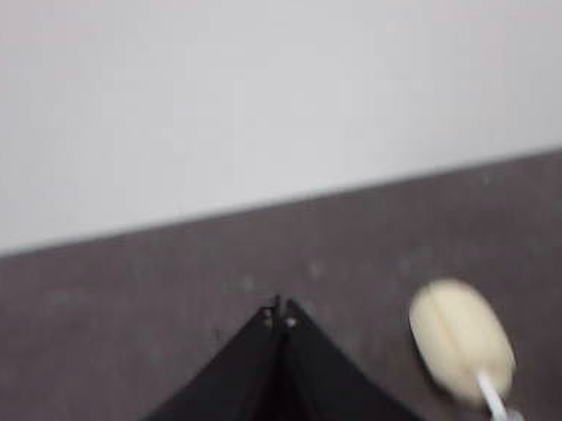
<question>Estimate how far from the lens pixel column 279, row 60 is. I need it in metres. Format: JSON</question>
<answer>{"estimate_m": 0.724}</answer>
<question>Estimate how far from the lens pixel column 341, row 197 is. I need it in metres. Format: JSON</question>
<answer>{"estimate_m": 0.780}</answer>
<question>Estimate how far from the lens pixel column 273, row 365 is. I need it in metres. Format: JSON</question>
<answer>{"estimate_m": 0.111}</answer>
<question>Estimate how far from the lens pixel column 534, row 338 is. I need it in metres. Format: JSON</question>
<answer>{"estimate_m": 0.466}</answer>
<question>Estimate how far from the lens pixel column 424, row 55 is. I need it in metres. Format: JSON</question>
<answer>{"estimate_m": 0.729}</answer>
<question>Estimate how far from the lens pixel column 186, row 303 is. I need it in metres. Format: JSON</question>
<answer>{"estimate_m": 0.601}</answer>
